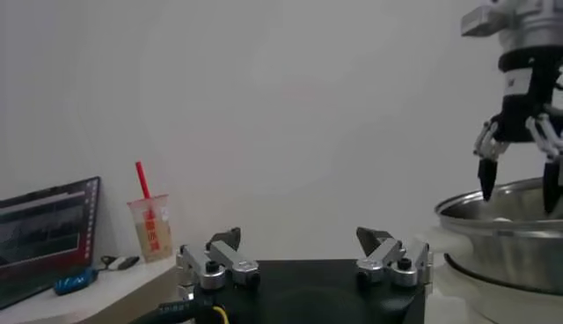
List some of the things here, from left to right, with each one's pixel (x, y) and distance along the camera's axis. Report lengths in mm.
1. black laptop: [47, 236], 800 mm
2. blue computer mouse: [63, 286], 516 mm
3. red straw: [139, 167], 689 mm
4. plastic cup: [150, 216], 652 mm
5. silver metal pot: [515, 244], 307 mm

